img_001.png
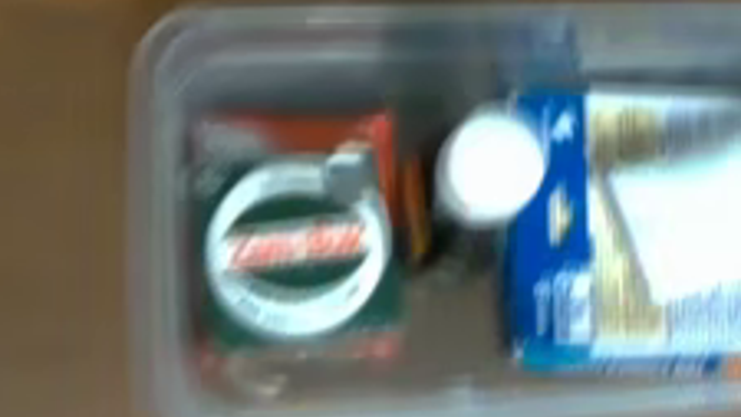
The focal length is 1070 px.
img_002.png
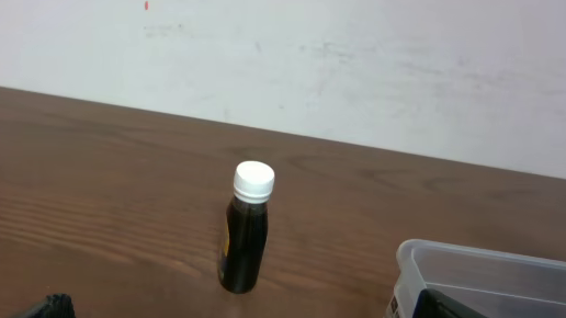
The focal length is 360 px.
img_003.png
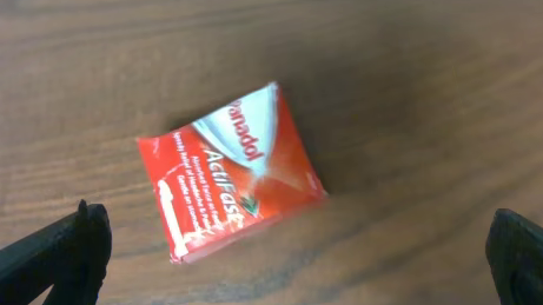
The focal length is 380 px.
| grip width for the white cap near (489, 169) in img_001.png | 3.1 cm |
